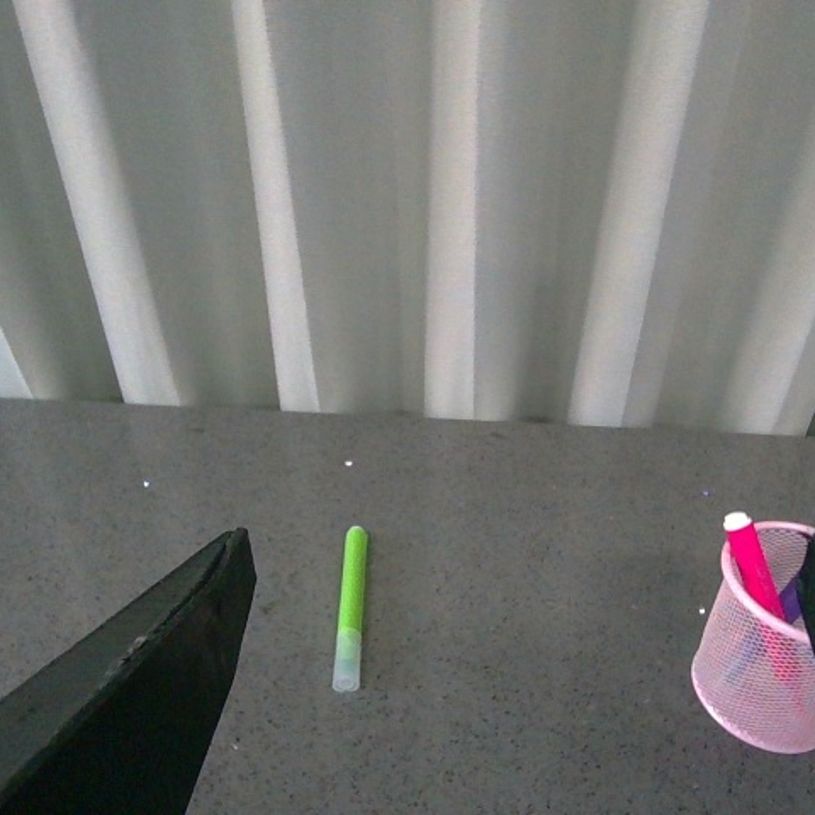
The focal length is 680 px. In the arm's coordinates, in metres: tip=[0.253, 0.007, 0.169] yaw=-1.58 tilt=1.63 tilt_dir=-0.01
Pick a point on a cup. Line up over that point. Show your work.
Cup: at (734, 678)
Where the gripper would land: below the image
Offset right in the image ≈ 0.153 m
Offset up in the image ≈ 0.191 m
Image right, in the arm's axes = (cos(yaw), sin(yaw)) = (cos(-1.58), sin(-1.58)) = (-0.009, -1.000)
Image up, in the arm's axes = (-sin(yaw), cos(yaw)) = (1.000, -0.009)
Move = offset right · image right + offset up · image up = 0.153 · (-0.009, -1.000) + 0.191 · (1.000, -0.009) = (0.190, -0.155) m
Goal = tip + move = (0.253, 0.007) + (0.190, -0.155) = (0.443, -0.148) m
Length of the move = √(0.190² + (-0.155)²) = 0.245 m
Lined up to begin with (within 0.02 m)? 0.245 ≥ 0.02, so no
